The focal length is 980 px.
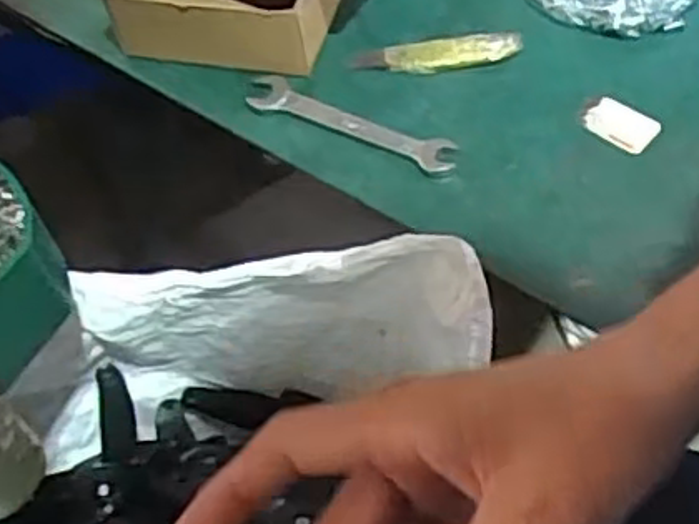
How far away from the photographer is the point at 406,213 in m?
0.543

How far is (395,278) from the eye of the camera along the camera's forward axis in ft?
1.706

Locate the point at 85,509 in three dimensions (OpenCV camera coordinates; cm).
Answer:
(-14.5, 13.7, 59.2)

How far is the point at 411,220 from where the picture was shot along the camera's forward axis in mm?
544

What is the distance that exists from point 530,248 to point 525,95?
0.119 m

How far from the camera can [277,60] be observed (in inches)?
23.61

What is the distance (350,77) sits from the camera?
60.9 cm

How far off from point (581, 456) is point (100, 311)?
1.109ft

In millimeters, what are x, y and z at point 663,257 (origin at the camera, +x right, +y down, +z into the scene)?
(173, -2, 524)

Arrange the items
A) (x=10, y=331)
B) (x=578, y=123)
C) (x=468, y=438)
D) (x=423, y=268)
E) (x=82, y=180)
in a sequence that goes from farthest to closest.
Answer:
1. (x=82, y=180)
2. (x=578, y=123)
3. (x=423, y=268)
4. (x=10, y=331)
5. (x=468, y=438)

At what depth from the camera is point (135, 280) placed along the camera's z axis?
0.536 m

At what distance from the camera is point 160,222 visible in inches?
30.88

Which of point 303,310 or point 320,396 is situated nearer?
point 303,310

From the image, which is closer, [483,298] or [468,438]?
[468,438]

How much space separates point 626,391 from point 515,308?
239 millimetres

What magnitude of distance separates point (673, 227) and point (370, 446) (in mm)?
311

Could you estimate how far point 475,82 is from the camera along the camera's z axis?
1.994ft

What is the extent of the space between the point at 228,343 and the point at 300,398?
6.6 cm

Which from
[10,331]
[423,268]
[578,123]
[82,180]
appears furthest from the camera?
[82,180]

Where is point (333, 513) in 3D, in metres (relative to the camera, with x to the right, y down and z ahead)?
(-0.004, 0.074, 0.303)

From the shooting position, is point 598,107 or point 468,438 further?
point 598,107

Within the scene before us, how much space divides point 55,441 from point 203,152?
0.225 metres

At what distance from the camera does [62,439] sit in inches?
24.95
